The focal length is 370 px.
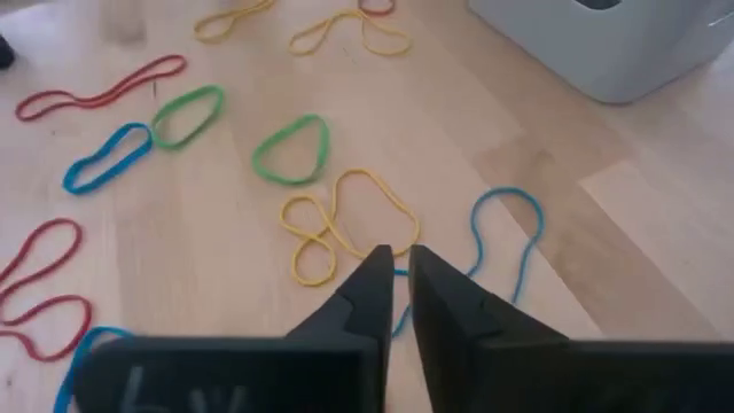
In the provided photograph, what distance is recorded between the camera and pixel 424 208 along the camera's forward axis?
0.759ft

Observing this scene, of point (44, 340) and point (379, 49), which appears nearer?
point (44, 340)

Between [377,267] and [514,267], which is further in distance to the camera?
[514,267]

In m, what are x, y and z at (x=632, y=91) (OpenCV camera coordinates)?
(0.176, -0.077, 0.244)

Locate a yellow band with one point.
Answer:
(343, 218)

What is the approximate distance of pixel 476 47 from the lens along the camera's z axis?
30.5 centimetres

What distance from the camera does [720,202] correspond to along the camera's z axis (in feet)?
0.69

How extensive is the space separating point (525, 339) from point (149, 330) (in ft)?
0.71

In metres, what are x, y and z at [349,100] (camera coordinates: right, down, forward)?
(-0.013, -0.083, 0.290)

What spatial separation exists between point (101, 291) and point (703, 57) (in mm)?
424

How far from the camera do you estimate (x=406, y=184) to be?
242 millimetres

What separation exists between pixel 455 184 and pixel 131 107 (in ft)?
0.92

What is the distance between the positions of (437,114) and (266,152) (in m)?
0.13

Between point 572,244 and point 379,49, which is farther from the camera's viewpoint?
point 379,49

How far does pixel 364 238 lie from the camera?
0.740 feet

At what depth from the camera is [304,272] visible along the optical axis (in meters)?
0.22

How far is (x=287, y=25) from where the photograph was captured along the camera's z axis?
353 mm

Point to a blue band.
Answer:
(512,240)

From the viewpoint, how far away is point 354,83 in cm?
29.9
